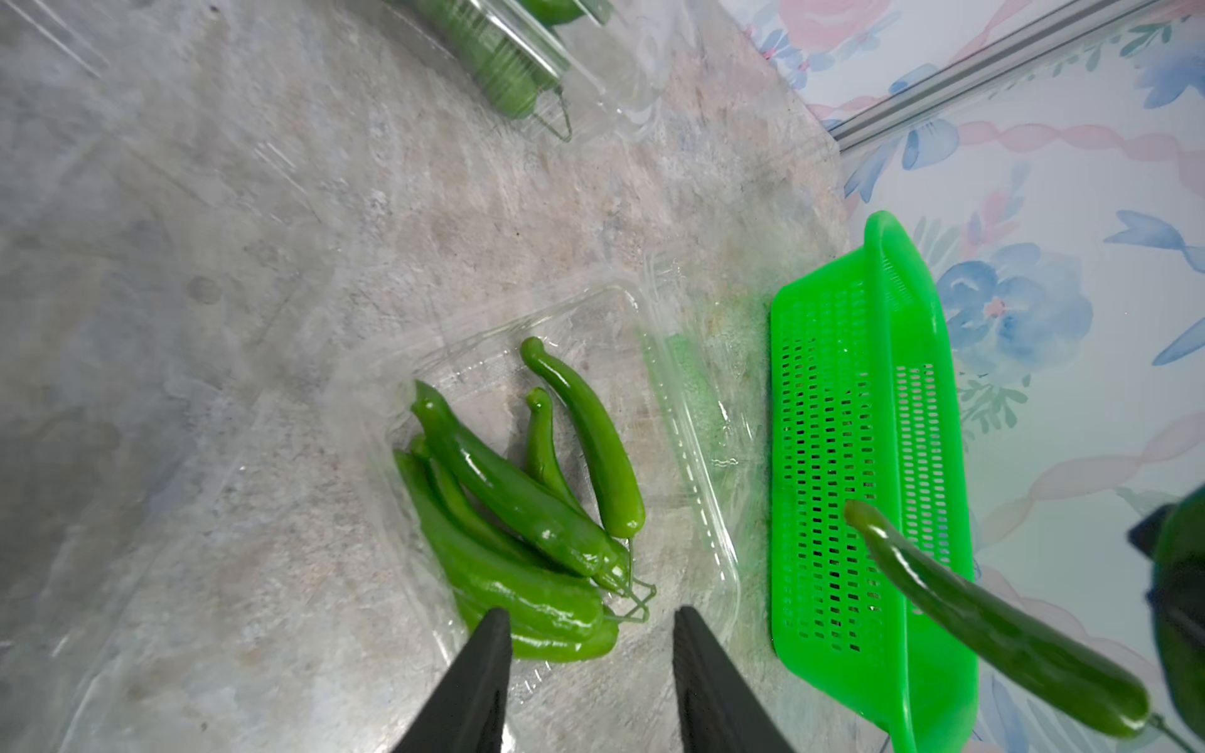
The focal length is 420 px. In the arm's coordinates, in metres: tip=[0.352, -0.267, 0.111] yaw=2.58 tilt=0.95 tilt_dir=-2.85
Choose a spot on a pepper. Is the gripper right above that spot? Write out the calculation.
Pepper: at (612, 477)
Going straight down, the gripper lands at: (460, 570)
Gap right in the picture ≈ 0.077 m
Gap up in the picture ≈ 0.027 m
Picture right, in the arm's axes = (cos(yaw), sin(yaw)) = (cos(2.58), sin(2.58)) = (-0.846, 0.533)
Picture up, in the arm's axes = (-sin(yaw), cos(yaw)) = (-0.533, -0.846)
Move = gap right × picture right + gap up × picture up = 0.077 × (-0.846, 0.533) + 0.027 × (-0.533, -0.846) = (-0.080, 0.018) m
Goal = tip + move = (0.352, -0.267) + (-0.080, 0.018) = (0.272, -0.249) m
Length of the move = √((-0.080)² + 0.018²) = 0.082 m
Lined up (within 0.02 m)? 0.082 ≥ 0.02, so no
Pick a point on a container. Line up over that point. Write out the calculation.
Container: at (600, 704)
Going straight down, the gripper lands at: (460, 570)
Gap right in the picture ≈ 0.093 m
Gap up in the picture ≈ -0.078 m
Picture right, in the arm's axes = (cos(yaw), sin(yaw)) = (cos(2.58), sin(2.58)) = (-0.846, 0.533)
Picture up, in the arm's axes = (-sin(yaw), cos(yaw)) = (-0.533, -0.846)
Move = gap right × picture right + gap up × picture up = 0.093 × (-0.846, 0.533) + (-0.078) × (-0.533, -0.846) = (-0.037, 0.116) m
Goal = tip + move = (0.352, -0.267) + (-0.037, 0.116) = (0.315, -0.151) m
Length of the move = √((-0.037)² + 0.116²) = 0.122 m
Lined up before moving (within 0.02 m)? 0.122 ≥ 0.02, so no
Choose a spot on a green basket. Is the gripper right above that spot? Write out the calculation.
Green basket: at (868, 427)
Going straight down, the gripper lands at: (460, 570)
Gap right in the picture ≈ 0.261 m
Gap up in the picture ≈ 0.056 m
Picture right, in the arm's axes = (cos(yaw), sin(yaw)) = (cos(2.58), sin(2.58)) = (-0.846, 0.533)
Picture up, in the arm's axes = (-sin(yaw), cos(yaw)) = (-0.533, -0.846)
Move = gap right × picture right + gap up × picture up = 0.261 × (-0.846, 0.533) + 0.056 × (-0.533, -0.846) = (-0.251, 0.092) m
Goal = tip + move = (0.352, -0.267) + (-0.251, 0.092) = (0.101, -0.175) m
Length of the move = √((-0.251)² + 0.092²) = 0.267 m
Lined up (within 0.02 m)? 0.267 ≥ 0.02, so no
